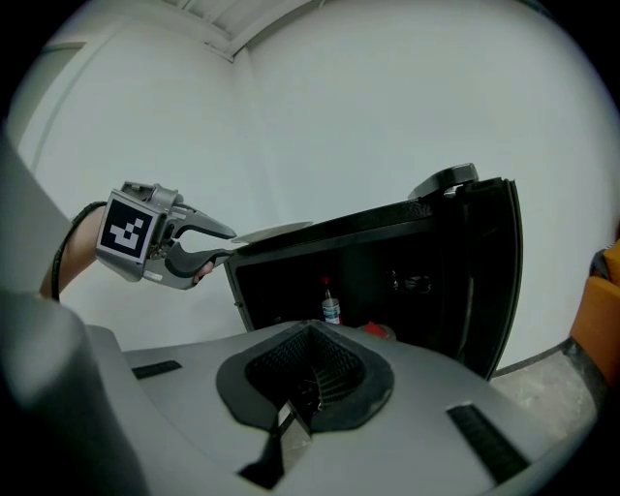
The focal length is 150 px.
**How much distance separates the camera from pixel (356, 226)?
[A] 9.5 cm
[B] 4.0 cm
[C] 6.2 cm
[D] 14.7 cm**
D

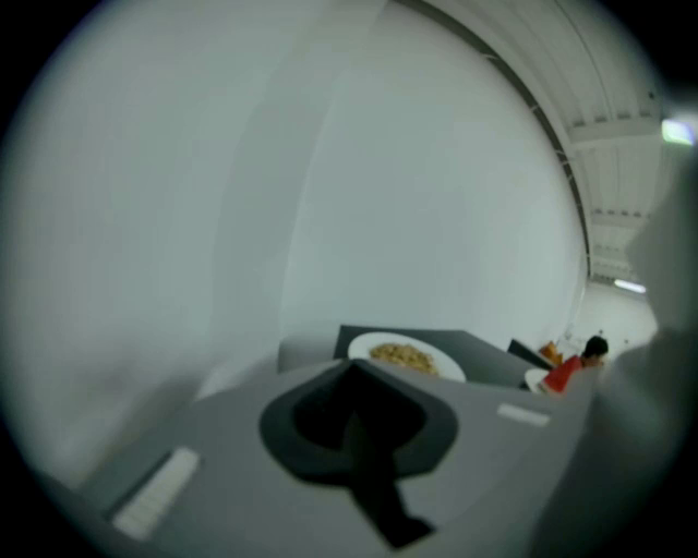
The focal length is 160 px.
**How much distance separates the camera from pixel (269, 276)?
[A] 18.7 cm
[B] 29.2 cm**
B

